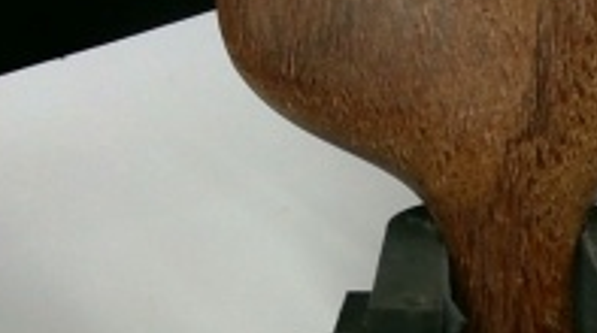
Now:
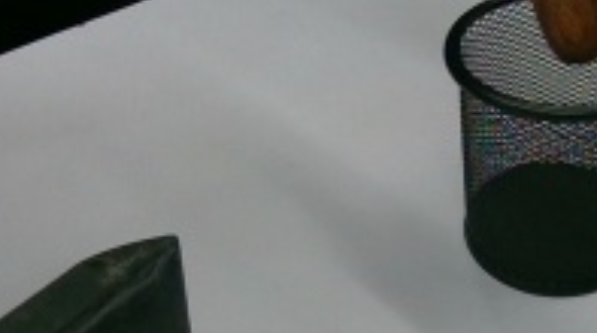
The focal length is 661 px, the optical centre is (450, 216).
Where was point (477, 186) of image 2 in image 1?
hidden
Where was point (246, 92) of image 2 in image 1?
[240, 133]
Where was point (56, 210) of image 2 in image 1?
[27, 249]
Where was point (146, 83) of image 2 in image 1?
[133, 120]
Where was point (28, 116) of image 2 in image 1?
[2, 149]
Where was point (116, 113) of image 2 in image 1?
[99, 149]
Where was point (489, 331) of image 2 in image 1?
out of view
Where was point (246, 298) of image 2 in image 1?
out of view
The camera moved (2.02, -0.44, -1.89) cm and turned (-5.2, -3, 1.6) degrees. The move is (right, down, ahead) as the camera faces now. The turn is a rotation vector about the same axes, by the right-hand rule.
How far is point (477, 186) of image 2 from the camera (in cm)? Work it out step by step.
In image 1: hidden, so can't triangulate
Depth ≈ 26.4 cm
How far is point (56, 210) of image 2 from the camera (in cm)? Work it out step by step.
In image 1: (27, 249)
Lens distortion: small
With the camera's turn undone = (27, 249) rotated by (5.2, 3, -1.6) degrees = (75, 200)
Shift in x = 75 − 56 = 19 px
Pixels from centre = 75 − 450 = -375 px
Depth = (focal length × move right − pixels from centre × move ahead) ÷ shift = (661 × 2.02 − (-375) × (-1.89)) ÷ 19 = (1335.22 − 708.75) ÷ 19 = 626.47 ÷ 19 = 33.0 cm
